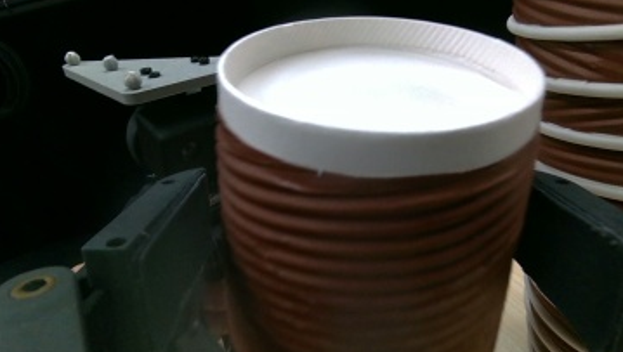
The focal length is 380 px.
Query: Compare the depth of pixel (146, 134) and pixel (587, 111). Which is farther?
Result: pixel (146, 134)
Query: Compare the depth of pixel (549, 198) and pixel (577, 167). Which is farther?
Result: pixel (577, 167)
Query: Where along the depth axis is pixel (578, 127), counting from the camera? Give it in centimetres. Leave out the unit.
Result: 11
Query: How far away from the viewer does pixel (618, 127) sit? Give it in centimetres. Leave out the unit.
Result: 10
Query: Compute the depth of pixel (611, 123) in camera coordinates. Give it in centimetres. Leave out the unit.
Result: 10
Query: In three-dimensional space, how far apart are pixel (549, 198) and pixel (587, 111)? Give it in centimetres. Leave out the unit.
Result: 4
